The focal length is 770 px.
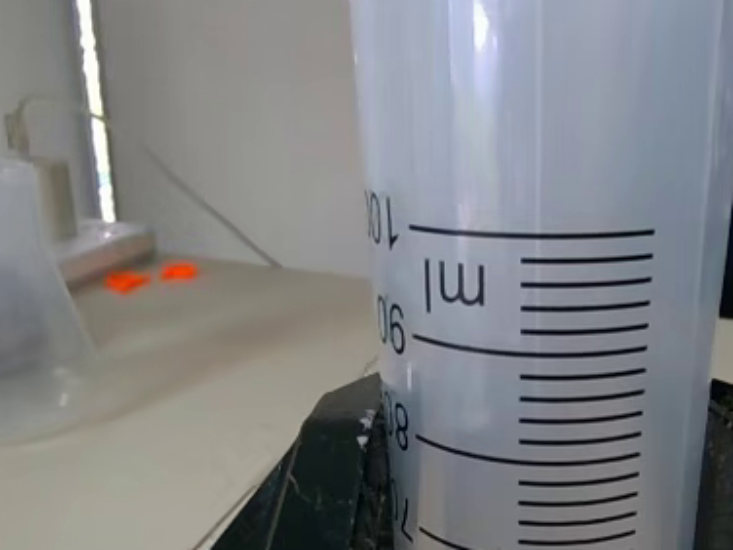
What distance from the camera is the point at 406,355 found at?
0.250ft

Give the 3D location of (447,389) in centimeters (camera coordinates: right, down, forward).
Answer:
(0.8, 1.1, 7.3)

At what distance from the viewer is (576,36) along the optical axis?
0.064 metres

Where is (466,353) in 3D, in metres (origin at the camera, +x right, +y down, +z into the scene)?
(0.009, 0.007, 0.070)

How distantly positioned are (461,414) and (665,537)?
0.026 meters

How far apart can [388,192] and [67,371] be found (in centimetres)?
39.1

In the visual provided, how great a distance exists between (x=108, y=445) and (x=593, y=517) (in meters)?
0.371

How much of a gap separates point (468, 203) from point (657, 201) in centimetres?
1.7

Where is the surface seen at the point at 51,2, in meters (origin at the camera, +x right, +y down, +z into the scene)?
(-0.384, -0.333, 1.019)

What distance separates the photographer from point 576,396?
6.8 cm

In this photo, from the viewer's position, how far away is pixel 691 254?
0.067 m

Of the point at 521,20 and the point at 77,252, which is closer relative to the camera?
the point at 521,20

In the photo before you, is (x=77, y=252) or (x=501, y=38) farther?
(x=77, y=252)

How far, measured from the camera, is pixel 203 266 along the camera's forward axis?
73.6 centimetres

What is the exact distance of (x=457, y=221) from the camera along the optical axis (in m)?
0.068

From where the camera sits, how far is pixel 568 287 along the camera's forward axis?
6.6 cm

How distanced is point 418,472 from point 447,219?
0.089ft

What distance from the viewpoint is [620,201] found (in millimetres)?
65

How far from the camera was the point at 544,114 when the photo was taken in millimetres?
65

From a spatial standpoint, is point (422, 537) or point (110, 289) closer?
point (422, 537)
